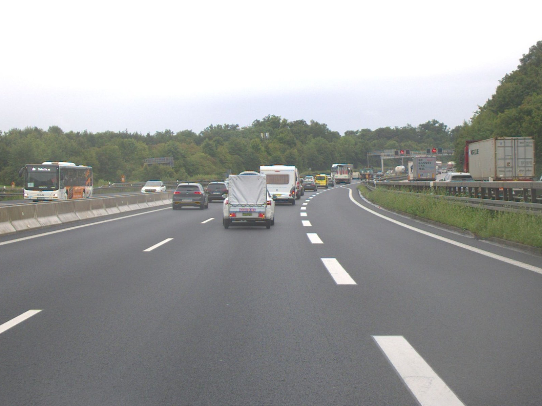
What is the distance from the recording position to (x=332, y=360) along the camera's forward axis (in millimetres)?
9976

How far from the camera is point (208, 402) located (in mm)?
8027

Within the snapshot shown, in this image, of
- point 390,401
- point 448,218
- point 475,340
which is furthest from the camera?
point 448,218

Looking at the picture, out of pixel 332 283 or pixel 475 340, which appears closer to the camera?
pixel 475 340

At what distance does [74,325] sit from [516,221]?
21250 mm

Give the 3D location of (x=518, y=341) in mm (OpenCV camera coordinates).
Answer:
(2396, 1336, 11280)

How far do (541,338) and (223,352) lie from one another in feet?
10.8

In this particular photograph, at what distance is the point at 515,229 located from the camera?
1195 inches

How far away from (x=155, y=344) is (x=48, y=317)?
2.46 m

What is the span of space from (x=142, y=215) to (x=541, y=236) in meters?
27.9

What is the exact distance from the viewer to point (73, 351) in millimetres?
10540

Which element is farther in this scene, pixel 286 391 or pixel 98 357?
pixel 98 357

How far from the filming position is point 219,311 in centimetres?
1403

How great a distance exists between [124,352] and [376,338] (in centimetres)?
263

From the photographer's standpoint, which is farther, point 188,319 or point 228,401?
point 188,319

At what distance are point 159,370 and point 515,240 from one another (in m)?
22.0

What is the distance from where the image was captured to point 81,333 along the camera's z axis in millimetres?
11826

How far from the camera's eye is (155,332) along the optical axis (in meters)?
11.9

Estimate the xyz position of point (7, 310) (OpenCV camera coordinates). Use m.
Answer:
(-3.14, 1.28, 13.83)

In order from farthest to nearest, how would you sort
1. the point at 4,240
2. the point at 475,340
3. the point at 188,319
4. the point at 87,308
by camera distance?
the point at 4,240
the point at 87,308
the point at 188,319
the point at 475,340

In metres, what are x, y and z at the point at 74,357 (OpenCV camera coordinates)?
(-1.74, 1.35, 10.23)

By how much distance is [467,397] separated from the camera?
8371mm

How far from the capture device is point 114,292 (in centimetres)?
1614
